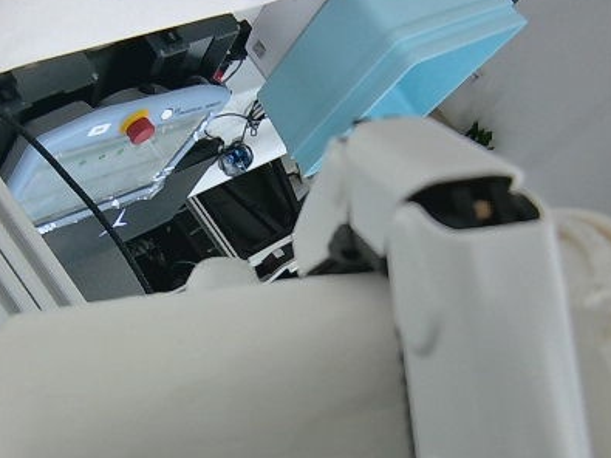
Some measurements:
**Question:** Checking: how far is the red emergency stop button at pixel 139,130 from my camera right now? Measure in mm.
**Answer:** 715 millimeters

